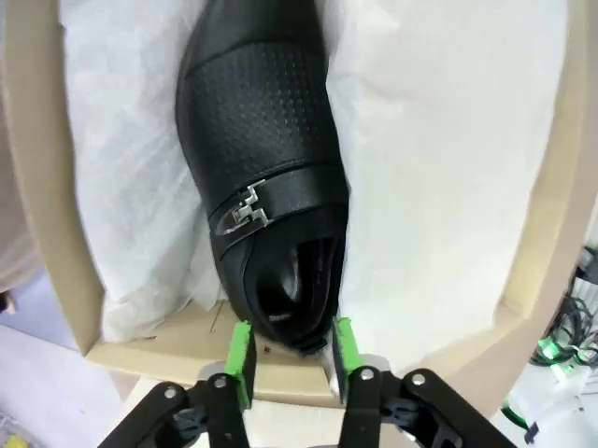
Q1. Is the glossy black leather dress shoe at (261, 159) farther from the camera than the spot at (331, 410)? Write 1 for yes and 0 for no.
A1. 0

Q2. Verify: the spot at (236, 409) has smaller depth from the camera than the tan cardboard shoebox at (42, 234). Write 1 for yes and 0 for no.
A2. 1

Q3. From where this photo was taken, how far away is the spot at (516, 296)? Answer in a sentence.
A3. The depth of the spot at (516, 296) is 297 mm.

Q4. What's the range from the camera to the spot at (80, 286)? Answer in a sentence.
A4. Measured from the camera, the spot at (80, 286) is 245 mm away.

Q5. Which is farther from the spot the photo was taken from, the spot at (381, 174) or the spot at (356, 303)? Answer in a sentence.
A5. Of the spot at (381, 174) and the spot at (356, 303), the camera is farther from the spot at (356, 303).

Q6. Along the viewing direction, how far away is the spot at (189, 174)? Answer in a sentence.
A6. From the lens, the spot at (189, 174) is about 230 mm away.

